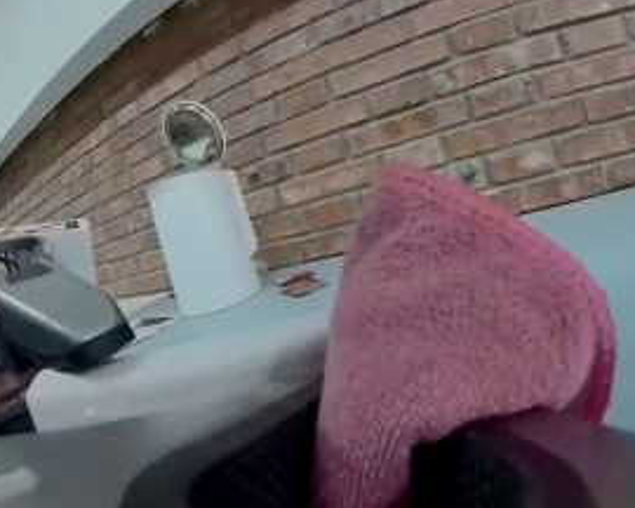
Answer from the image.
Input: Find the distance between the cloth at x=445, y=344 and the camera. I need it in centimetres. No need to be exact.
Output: It's 8 centimetres away.
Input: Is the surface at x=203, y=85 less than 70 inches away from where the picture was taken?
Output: yep
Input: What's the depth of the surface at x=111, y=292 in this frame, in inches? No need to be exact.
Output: Roughly 43 inches.
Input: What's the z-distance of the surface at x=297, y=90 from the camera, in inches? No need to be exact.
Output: That's 26 inches.
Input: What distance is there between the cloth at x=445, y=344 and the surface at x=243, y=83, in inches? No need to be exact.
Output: ~30 inches
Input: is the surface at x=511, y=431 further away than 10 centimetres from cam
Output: nope
